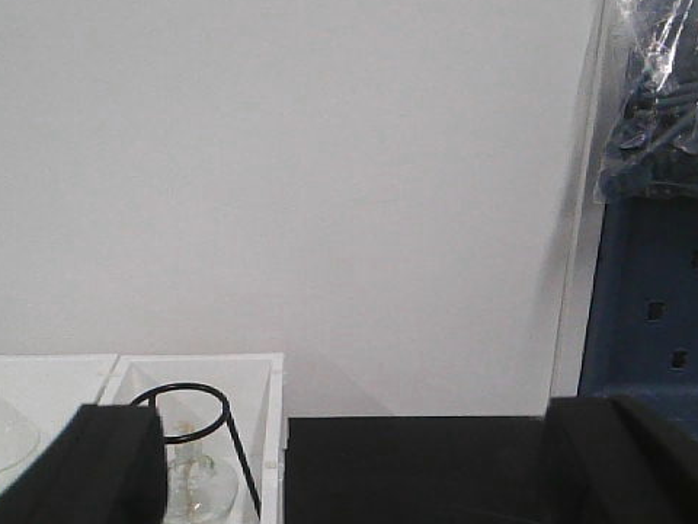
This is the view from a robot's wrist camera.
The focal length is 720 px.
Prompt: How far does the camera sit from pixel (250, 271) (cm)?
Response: 73.2 centimetres

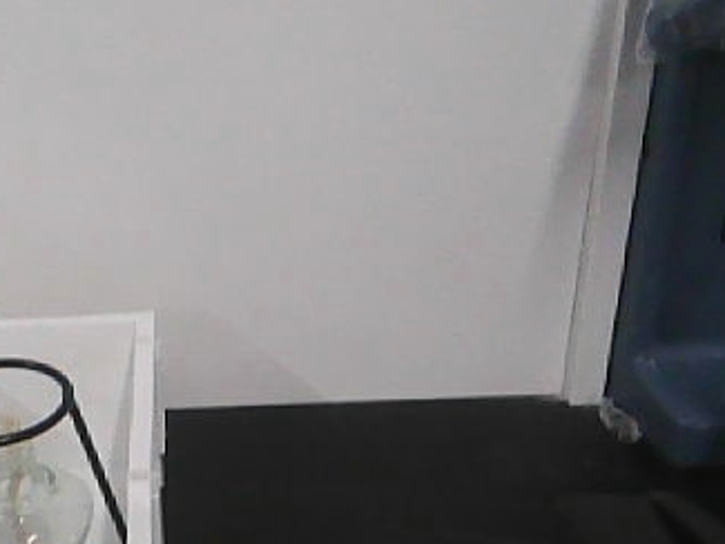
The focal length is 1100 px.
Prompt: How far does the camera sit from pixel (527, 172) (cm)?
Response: 74.6 centimetres

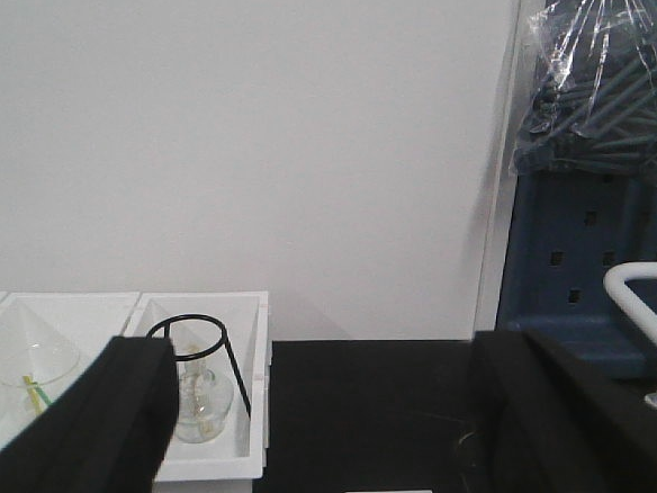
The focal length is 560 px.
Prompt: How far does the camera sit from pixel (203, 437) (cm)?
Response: 61.2 centimetres

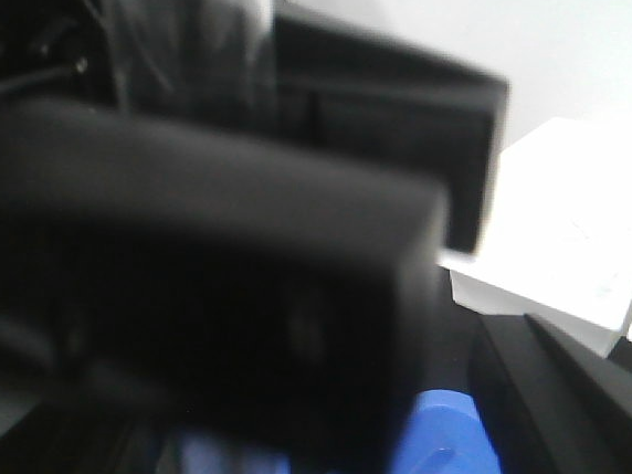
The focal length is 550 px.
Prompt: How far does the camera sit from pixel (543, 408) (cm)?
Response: 8.1 centimetres

